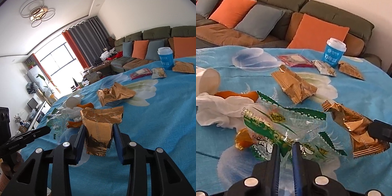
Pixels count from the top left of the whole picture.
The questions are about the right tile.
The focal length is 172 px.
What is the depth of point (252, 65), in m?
0.349
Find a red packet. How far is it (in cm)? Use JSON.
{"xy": [295, 60], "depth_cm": 41.9}
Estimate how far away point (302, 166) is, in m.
0.089
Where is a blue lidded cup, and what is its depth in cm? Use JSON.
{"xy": [334, 55], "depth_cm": 45.2}
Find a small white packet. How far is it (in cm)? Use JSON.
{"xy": [324, 68], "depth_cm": 41.9}
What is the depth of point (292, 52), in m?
0.465
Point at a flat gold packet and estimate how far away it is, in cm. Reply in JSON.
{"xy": [351, 71], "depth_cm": 47.1}
